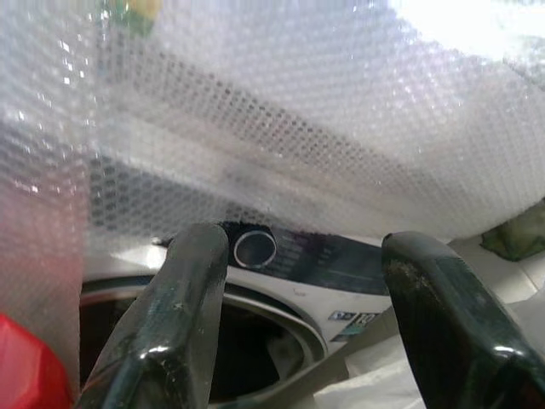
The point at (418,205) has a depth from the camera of 14in.
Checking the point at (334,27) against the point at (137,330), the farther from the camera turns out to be the point at (334,27).
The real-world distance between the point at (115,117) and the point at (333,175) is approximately 7in.
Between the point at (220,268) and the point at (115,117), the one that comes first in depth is the point at (220,268).
